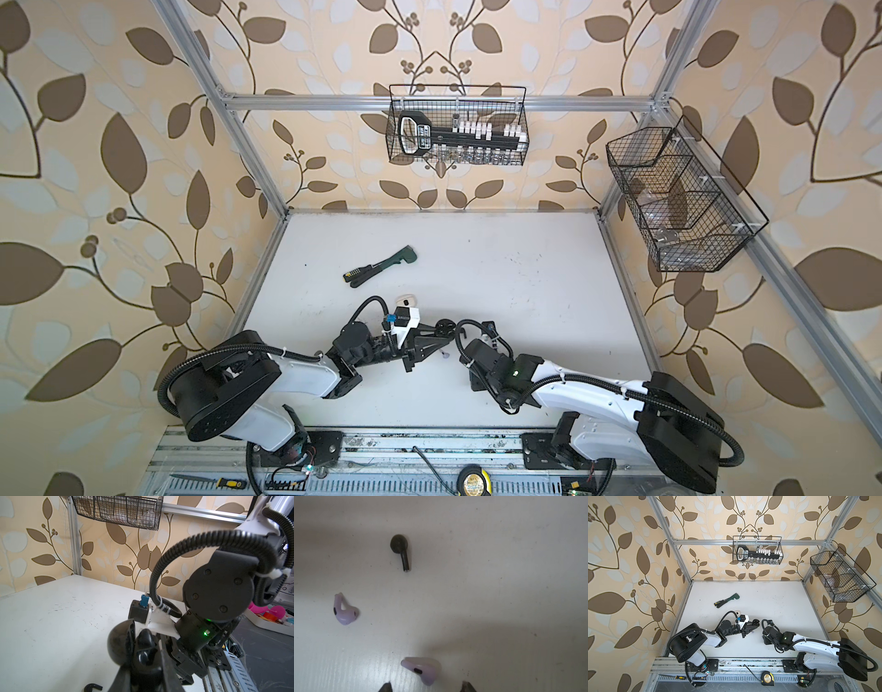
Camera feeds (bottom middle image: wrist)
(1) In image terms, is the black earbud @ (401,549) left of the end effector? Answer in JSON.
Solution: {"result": true}
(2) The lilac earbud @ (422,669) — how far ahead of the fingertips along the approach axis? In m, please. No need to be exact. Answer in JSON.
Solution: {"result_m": 0.02}
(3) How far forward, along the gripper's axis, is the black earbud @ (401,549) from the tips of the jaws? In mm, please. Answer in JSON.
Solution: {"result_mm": 76}
